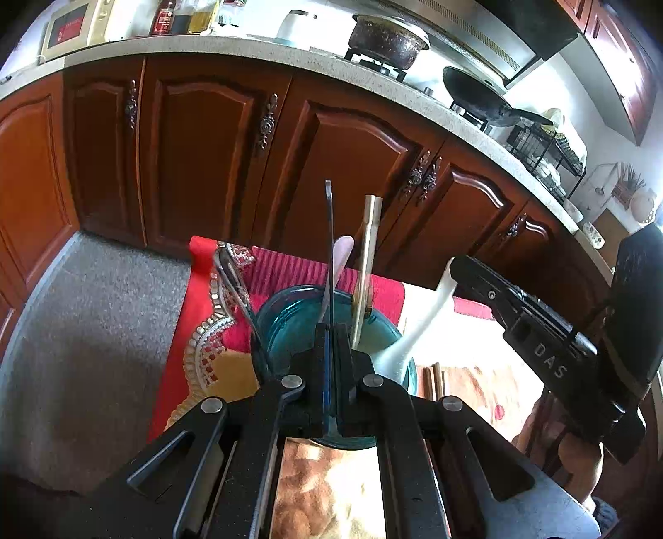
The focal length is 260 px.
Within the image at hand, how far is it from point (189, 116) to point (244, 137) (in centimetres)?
16.6

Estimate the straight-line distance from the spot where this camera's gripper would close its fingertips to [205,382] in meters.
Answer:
0.176

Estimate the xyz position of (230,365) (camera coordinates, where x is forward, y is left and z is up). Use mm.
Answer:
(247, 105, -101)

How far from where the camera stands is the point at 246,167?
0.607 m

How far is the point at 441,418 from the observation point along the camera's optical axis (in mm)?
63

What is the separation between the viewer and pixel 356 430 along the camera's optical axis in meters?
0.069

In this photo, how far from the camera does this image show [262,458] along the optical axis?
1.90 inches

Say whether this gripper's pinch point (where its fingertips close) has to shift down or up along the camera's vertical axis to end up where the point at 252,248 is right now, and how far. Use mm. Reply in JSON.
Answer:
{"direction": "up", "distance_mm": 62}

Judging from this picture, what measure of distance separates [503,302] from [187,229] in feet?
2.822

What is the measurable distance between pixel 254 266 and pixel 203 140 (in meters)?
0.477

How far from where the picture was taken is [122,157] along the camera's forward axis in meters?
0.523

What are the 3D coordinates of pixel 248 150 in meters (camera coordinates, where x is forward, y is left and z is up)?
(0.574, 0.202, 0.304)

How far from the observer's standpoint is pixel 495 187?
0.627 meters

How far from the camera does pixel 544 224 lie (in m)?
0.709

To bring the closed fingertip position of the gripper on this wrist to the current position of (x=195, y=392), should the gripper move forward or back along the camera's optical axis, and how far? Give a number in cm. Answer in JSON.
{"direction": "forward", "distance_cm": 8.2}

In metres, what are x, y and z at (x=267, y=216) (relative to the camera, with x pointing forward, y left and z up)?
(0.721, 0.177, 0.160)

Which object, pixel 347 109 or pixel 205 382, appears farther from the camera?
pixel 347 109

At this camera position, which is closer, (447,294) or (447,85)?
(447,294)

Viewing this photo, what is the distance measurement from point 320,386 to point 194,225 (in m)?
0.807

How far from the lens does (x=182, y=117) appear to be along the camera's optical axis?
48.5 centimetres

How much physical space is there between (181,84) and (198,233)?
1.572 ft

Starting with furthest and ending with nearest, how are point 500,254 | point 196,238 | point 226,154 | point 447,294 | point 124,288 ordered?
point 500,254 → point 124,288 → point 226,154 → point 196,238 → point 447,294

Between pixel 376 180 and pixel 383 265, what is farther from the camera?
pixel 383 265

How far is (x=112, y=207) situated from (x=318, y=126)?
763 millimetres

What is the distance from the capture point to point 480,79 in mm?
537

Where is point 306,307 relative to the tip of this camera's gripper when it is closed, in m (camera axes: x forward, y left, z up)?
(0.052, 0.015, 0.008)

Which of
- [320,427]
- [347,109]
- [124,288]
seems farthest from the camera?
[124,288]
